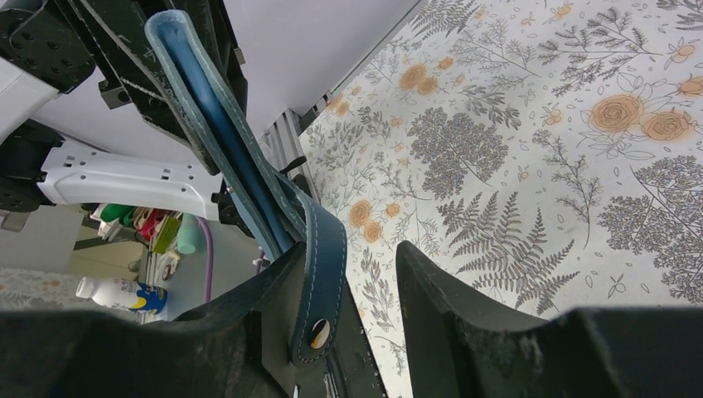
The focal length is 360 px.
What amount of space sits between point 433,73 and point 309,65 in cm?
30.0

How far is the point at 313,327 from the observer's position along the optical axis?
12.0 cm

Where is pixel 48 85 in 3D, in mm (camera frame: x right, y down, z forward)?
(-241, -92, 279)

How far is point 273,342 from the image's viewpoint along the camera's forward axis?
0.273 ft

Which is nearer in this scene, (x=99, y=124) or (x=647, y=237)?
(x=647, y=237)

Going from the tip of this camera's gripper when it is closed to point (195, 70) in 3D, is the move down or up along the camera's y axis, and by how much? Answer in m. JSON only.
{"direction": "up", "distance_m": 0.062}

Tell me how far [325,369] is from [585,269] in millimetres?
298

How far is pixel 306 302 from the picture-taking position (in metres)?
0.117

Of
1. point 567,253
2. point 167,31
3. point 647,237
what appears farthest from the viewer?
point 567,253

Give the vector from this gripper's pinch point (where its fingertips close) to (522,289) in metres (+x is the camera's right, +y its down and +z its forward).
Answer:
(0.152, 0.060, 0.171)

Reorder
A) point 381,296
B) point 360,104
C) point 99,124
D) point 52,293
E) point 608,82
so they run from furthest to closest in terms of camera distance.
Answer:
point 52,293, point 99,124, point 360,104, point 381,296, point 608,82

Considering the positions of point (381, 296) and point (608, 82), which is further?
point (381, 296)

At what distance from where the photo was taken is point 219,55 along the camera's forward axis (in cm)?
19.0

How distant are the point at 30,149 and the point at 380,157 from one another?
41.8 centimetres

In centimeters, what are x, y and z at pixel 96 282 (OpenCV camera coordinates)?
(-51.9, 15.9, 71.3)

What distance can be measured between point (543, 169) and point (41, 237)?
2.632m

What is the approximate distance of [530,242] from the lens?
0.332 meters

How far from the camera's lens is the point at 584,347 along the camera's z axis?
3.2 centimetres

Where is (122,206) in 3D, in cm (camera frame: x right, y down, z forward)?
(-64.6, 0.8, 98.7)

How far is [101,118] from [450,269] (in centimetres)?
67.3

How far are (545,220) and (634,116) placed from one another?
4.63 inches

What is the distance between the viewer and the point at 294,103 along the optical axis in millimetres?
759

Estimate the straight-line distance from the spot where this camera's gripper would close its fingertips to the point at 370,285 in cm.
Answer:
29.8

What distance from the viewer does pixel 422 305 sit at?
0.090 metres

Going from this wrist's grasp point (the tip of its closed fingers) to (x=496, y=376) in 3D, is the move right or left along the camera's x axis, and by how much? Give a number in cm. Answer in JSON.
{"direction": "right", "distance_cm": 2.1}

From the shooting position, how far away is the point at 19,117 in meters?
0.318
